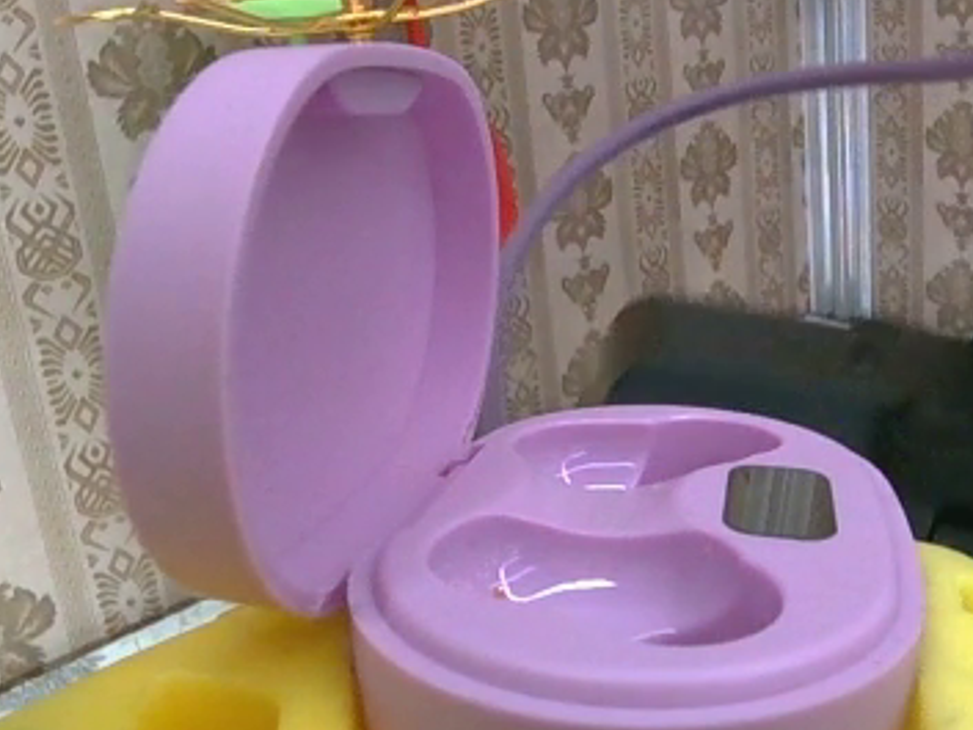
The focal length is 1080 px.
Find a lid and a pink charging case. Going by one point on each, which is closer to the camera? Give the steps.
Lid: pixel (301, 274), depth ≈ 8.4 cm
Pink charging case: pixel (596, 679), depth ≈ 5.8 cm
Comparison: 5.8 < 8.4
Answer: pink charging case
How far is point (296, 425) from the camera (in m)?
0.080
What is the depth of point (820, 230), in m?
0.979
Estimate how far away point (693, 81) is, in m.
0.853
